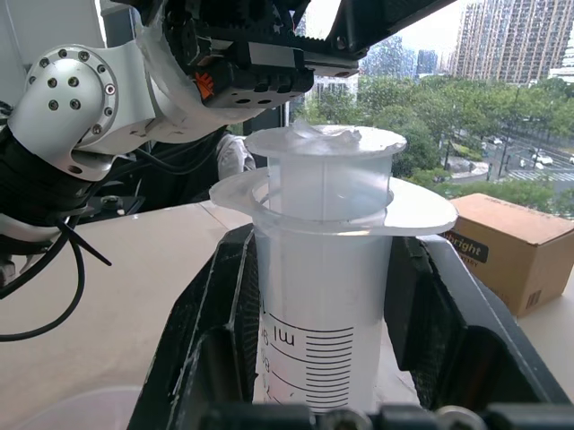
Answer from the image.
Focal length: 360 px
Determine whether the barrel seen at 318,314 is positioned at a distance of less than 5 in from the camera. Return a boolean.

true

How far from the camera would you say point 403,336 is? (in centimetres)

7.8 cm

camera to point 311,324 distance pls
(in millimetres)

81 mm

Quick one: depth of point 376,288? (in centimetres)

8.1 cm

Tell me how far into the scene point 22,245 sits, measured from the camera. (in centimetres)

20.4 cm

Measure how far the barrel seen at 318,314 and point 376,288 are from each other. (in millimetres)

15 mm

